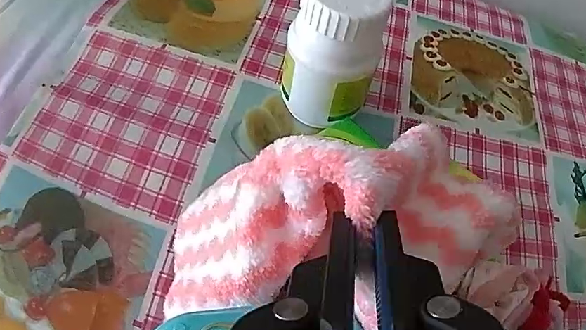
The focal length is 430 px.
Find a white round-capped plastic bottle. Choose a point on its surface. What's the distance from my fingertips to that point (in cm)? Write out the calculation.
Where the fingertips would meet: at (356, 226), depth ≈ 13.1 cm
White round-capped plastic bottle: at (334, 52), depth ≈ 23.5 cm
Ahead = object depth - fingertip depth = 23.5 - 13.1 = 10.4 cm
Right of the fingertips ≈ -1.2 cm
Down from the fingertips ≈ -6.8 cm
Distance = √(ahead² + right² + down²) = √(10.4² + (-1.2)² + (-6.8)²) = 12.5 cm
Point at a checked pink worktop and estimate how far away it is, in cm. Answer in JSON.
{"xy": [133, 116], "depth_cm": 25.7}
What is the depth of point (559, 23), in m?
0.481
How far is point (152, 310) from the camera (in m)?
0.192
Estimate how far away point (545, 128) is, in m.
0.338
